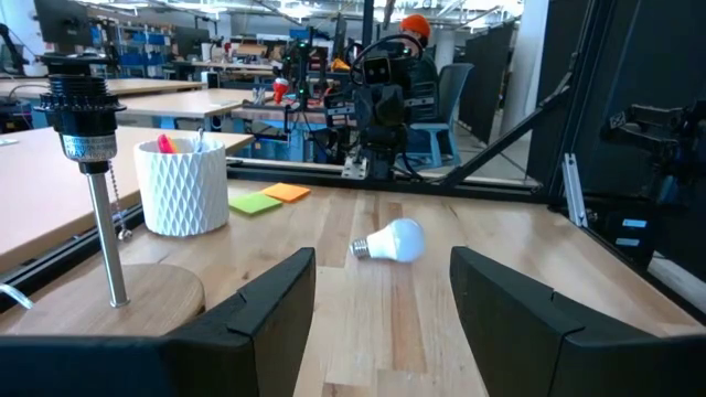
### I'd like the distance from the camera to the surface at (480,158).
Approximately 73.1 cm

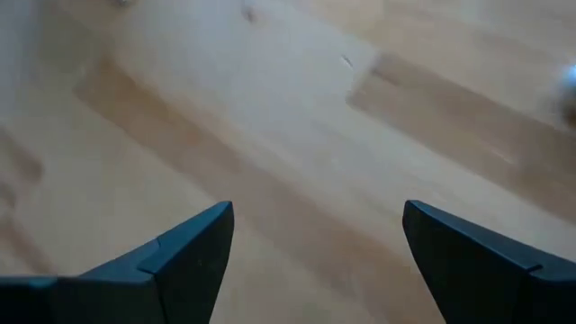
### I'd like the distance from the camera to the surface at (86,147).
Approximately 17.9 cm

